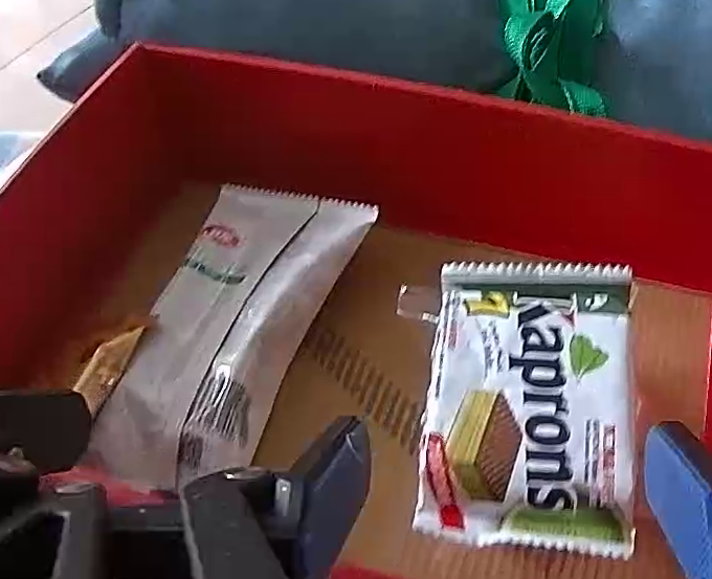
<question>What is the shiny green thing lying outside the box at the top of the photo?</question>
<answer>A green ribbon</answer>
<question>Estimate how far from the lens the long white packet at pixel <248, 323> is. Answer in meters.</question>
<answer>Its depth is about 0.264 m.</answer>
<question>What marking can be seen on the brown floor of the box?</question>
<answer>A row of short dark stripes runs diagonally across it.</answer>
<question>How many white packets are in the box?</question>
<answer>There are two white packets in the box.</answer>
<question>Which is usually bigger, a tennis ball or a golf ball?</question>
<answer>A tennis ball</answer>
